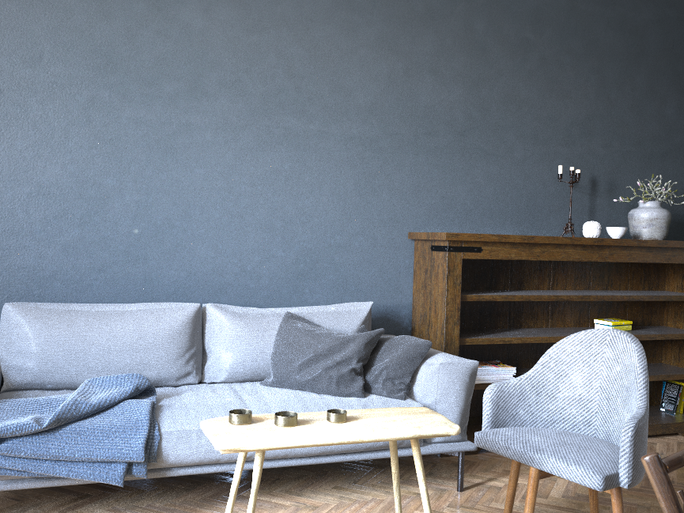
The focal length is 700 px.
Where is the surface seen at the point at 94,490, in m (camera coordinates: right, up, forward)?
(-1.07, -1.01, 3.04)

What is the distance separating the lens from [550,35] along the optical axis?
427cm

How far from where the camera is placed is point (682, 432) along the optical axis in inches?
164

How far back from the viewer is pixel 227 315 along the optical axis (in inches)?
131

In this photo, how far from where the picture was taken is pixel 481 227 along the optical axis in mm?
4157

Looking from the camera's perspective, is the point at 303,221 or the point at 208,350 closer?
the point at 208,350

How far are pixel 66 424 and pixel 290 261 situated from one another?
4.97 feet

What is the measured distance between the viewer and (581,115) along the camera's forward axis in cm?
437

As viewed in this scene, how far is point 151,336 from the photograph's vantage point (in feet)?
10.4

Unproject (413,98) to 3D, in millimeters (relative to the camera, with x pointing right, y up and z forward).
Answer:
(405, 899, 3982)

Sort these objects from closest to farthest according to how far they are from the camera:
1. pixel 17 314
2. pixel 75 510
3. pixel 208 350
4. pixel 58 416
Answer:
pixel 58 416 → pixel 75 510 → pixel 17 314 → pixel 208 350

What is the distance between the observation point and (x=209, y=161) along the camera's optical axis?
3.62 metres

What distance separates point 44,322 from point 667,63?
13.3 ft

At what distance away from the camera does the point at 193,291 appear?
11.8 feet

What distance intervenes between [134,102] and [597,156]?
281 centimetres

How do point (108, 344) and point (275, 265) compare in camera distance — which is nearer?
point (108, 344)

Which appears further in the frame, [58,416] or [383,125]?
[383,125]

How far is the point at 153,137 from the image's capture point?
3.52 m

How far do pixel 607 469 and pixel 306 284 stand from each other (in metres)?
1.95

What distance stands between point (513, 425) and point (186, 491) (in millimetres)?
1434

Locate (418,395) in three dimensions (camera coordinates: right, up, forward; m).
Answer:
(0.35, -0.63, 3.18)

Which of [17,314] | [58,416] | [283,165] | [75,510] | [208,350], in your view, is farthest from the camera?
[283,165]

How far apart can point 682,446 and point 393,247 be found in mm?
1993
